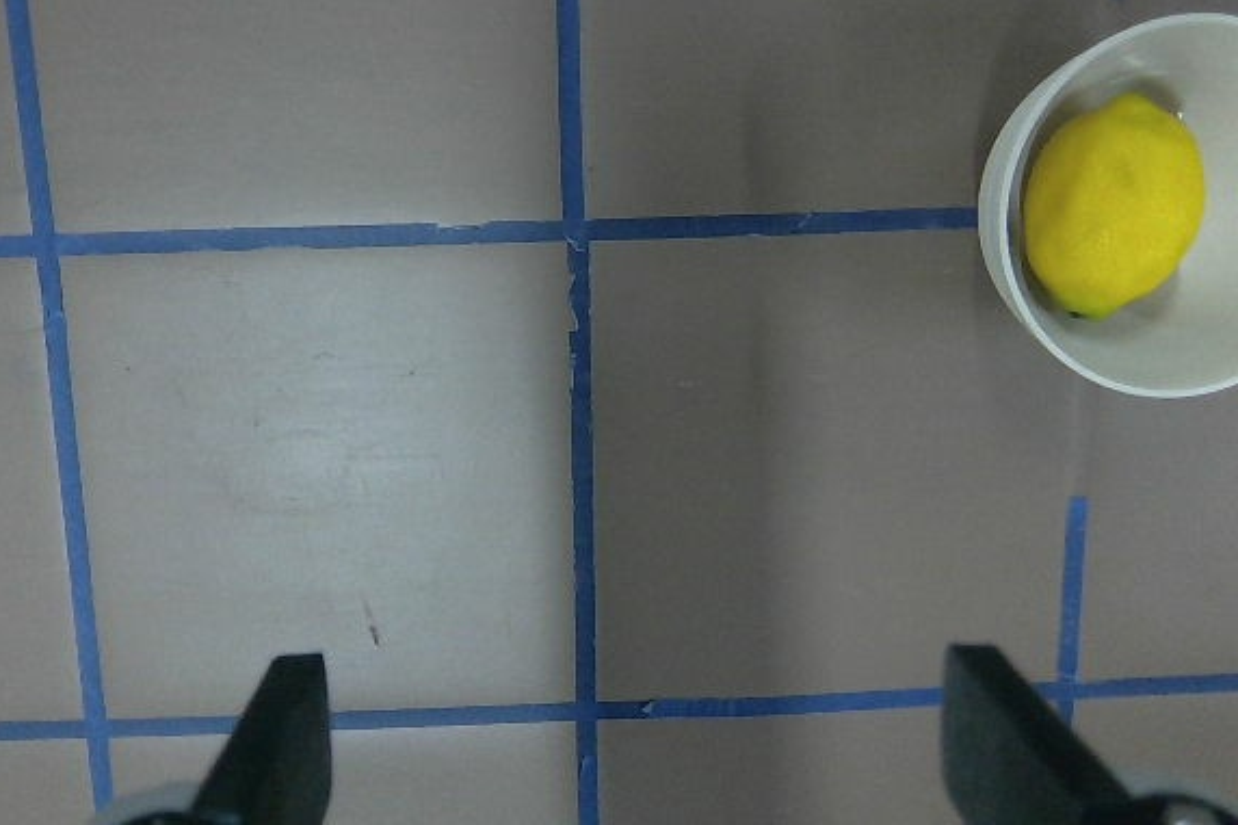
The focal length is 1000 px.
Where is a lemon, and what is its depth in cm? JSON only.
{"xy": [1109, 206], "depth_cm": 40.7}
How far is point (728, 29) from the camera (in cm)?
44.4
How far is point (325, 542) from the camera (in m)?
0.480
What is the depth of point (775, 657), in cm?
49.6
